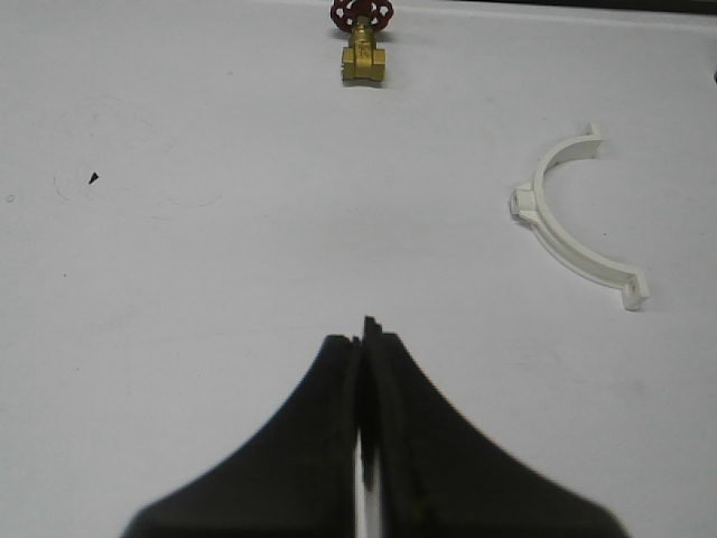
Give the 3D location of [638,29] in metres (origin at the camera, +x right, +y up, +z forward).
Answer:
(0.266, 0.204, 0.528)

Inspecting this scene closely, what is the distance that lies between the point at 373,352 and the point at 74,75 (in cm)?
41.8

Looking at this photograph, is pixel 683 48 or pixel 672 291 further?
pixel 683 48

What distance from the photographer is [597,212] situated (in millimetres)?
400

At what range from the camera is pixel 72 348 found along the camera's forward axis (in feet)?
1.023

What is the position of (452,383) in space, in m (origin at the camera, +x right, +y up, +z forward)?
(0.054, -0.081, 0.320)

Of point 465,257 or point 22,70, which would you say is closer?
point 465,257

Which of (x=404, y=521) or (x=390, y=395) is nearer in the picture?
(x=404, y=521)

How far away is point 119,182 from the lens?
37.8cm

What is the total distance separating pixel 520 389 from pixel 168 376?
20.1 cm

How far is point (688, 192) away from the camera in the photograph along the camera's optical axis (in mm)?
418

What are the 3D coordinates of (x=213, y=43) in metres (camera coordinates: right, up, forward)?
(-0.123, 0.169, 0.466)

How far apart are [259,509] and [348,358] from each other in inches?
2.12

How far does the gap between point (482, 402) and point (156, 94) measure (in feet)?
1.069

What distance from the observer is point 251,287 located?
342mm

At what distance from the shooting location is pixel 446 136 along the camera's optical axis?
429mm

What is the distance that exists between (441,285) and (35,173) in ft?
0.932

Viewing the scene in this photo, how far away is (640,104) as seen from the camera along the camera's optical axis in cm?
46.8

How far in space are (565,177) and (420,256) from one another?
0.452 feet

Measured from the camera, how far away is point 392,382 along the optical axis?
0.321 feet

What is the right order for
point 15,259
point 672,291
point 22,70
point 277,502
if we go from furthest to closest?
1. point 22,70
2. point 672,291
3. point 15,259
4. point 277,502

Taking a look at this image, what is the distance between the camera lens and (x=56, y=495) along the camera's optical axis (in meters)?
0.271

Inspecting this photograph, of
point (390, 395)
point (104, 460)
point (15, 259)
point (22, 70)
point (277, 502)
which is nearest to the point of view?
point (277, 502)
